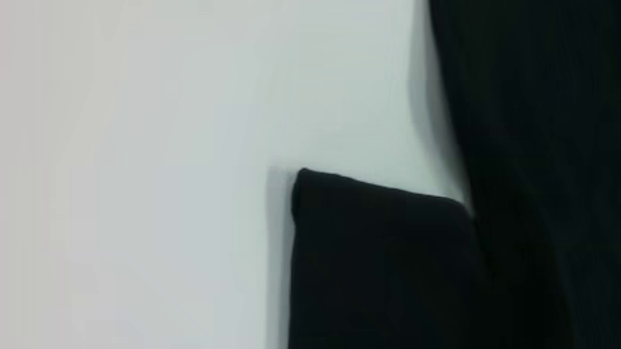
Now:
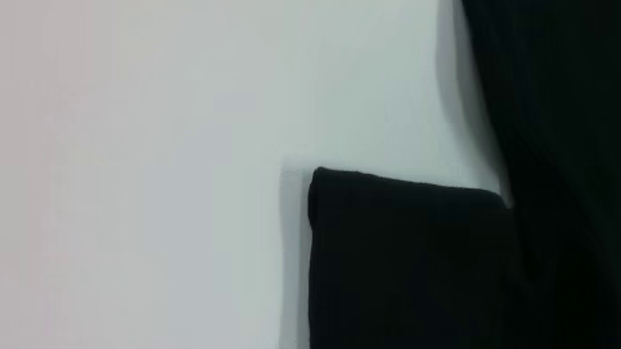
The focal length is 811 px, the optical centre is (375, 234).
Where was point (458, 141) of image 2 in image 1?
[427, 155]
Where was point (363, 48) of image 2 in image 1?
[345, 66]
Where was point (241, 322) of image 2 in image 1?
[228, 303]
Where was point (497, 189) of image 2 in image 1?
[461, 199]
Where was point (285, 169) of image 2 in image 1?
[271, 168]
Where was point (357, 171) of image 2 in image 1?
[336, 174]
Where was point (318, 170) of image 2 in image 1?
[302, 170]
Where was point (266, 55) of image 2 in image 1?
[257, 66]
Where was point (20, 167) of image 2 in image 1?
[35, 149]
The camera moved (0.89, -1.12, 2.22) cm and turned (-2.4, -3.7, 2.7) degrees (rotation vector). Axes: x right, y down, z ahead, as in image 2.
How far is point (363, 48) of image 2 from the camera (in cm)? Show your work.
Same point in image 1: (345, 66)
Lens distortion: small
Without the rotation = (345, 66) rotated by (2.4, 3.7, -2.7) degrees = (389, 31)
Shift in x = 389 − 363 = 26 px
Pixels from centre = 389 − 375 = 14 px
Depth = (focal length × move right − pixels from centre × move ahead) ÷ shift = (811 × 0.89 − 14 × 2.22) ÷ 26 = (721.79 − 31.08) ÷ 26 = 690.71 ÷ 26 = 26.6 cm
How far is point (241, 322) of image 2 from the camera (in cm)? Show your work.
Same point in image 1: (228, 303)
Lens distortion: small
Without the rotation = (228, 303) rotated by (2.4, 3.7, -2.7) degrees = (284, 274)
Shift in y = 274 − 322 = -48 px
Pixels from centre = 274 − 234 = 40 px
Depth = (focal length × move down − pixels from centre × move ahead) ÷ shift = (811 × (-1.12) − 40 × 2.22) ÷ (-48) = (-908.32 − 88.8) ÷ (-48) = -997.12 ÷ (-48) = 20.8 cm
